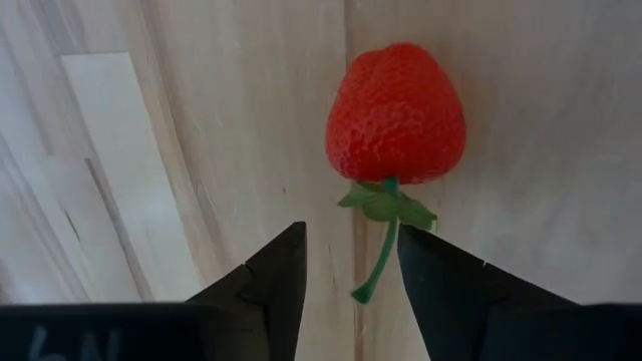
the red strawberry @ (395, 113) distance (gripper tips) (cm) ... 4.6
